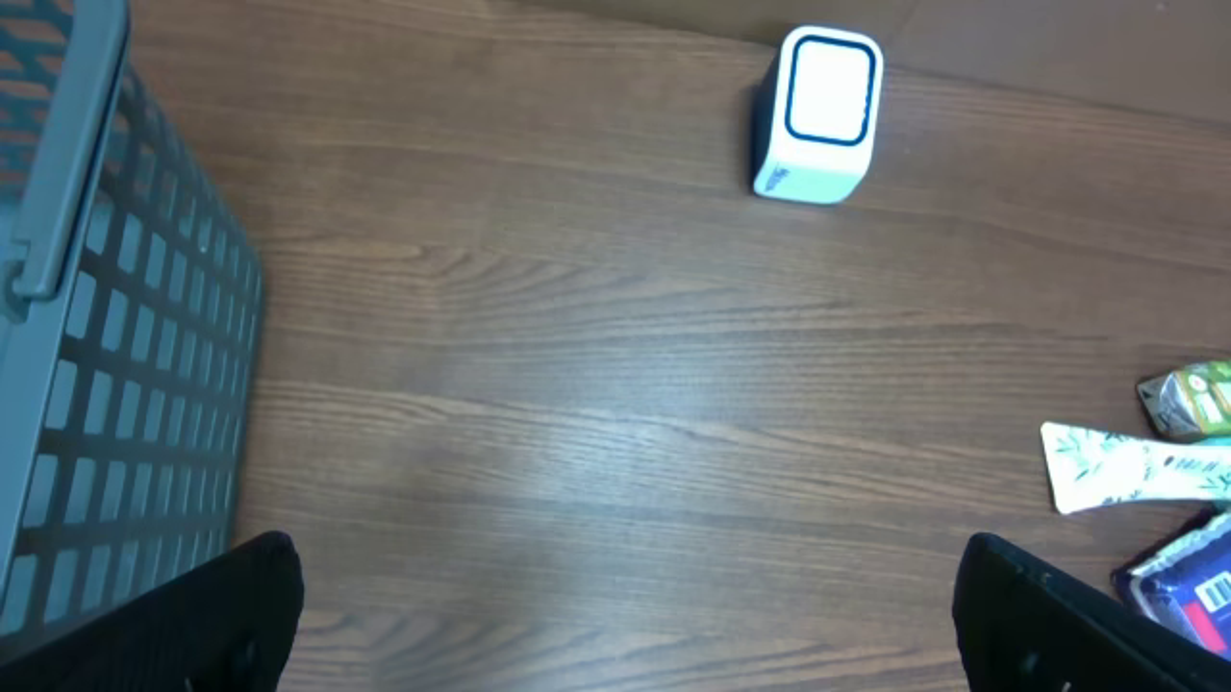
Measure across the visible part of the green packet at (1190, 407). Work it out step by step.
True size ≈ 5.9 cm
Opposite edges: (1182, 370), (1197, 438)
Size in pixels = √((1197 − 1182)² + (438 − 370)²) = 70 px
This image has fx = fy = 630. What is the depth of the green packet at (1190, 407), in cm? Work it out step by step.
Depth = focal length × true size ÷ size in pixels = 630 × 5.9 ÷ 70 = 53.1 cm
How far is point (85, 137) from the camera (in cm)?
22.4
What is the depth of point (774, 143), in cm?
51.2
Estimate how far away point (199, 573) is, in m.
0.078
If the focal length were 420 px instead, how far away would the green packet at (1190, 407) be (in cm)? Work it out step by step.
Depth = focal length × true size ÷ size in pixels = 420 × 5.9 ÷ 70 = 35.4 cm
